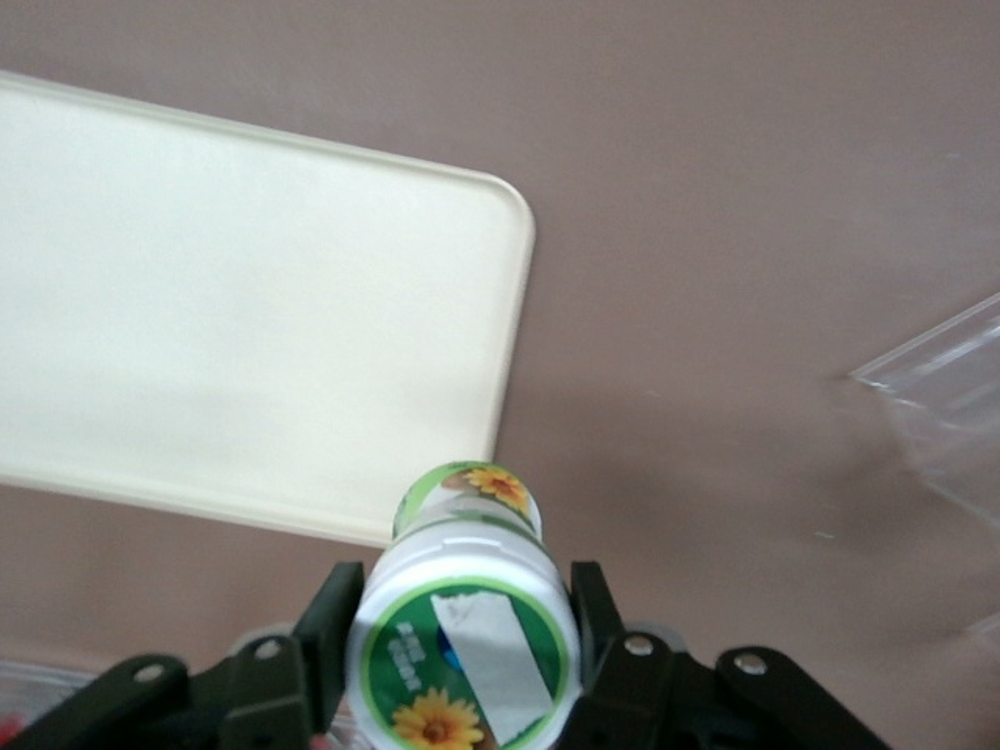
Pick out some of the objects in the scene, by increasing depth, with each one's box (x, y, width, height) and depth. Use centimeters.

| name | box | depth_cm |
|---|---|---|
| white tray | [0, 73, 533, 472] | 40.9 |
| clear plastic container | [853, 294, 147, 233] | 43.2 |

